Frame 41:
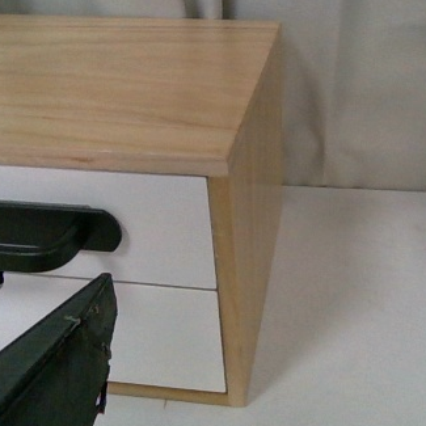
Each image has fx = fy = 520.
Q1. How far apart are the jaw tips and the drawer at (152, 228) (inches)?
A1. ~8.2 inches

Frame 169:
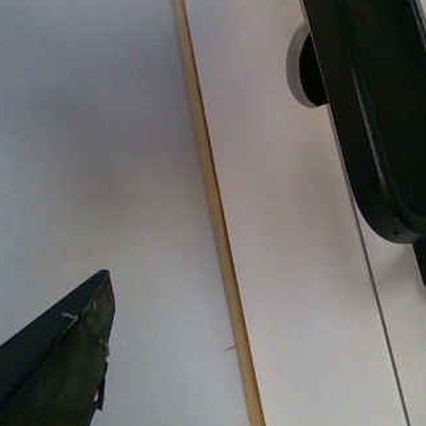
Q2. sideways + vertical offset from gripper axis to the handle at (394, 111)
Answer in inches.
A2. Right 1.2 inches / up 0.0 inches

